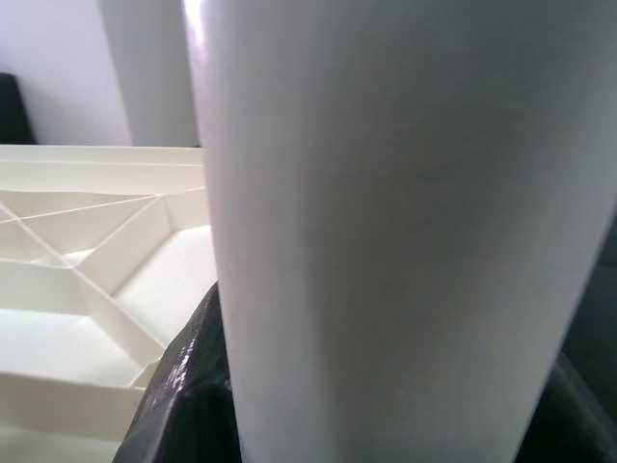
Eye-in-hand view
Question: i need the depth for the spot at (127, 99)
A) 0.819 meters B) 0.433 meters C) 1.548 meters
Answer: A)

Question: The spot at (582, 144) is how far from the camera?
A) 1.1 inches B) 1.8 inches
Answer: B)

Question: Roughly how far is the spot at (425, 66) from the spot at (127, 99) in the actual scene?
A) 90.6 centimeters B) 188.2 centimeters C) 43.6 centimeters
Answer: A)

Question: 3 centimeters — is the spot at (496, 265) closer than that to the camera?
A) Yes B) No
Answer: B)

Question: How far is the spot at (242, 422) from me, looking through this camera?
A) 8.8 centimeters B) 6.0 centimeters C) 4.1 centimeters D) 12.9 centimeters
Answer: B)

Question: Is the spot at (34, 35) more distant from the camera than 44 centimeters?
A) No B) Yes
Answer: B)

